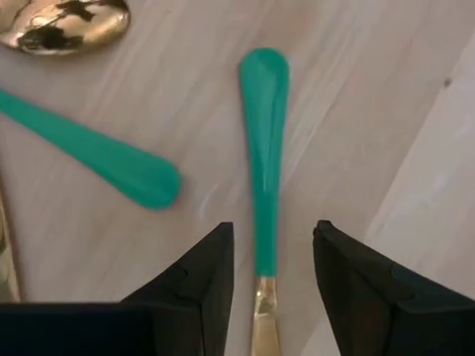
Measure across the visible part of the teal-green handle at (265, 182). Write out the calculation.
Actual size ≈ 9.8 cm
Edges: (265, 48), (265, 275)
Apparent size = 275 − 48 = 227 px
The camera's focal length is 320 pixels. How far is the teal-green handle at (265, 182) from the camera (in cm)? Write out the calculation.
Depth = focal length × actual size / apparent size = 320 × 9.8 / 227 = 13.8 cm
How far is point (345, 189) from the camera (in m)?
0.148
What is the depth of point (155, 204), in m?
0.131
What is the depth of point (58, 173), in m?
0.125
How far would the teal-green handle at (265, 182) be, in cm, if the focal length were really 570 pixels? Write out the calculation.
Depth = focal length × actual size / apparent size = 570 × 9.8 / 227 = 24.6 cm
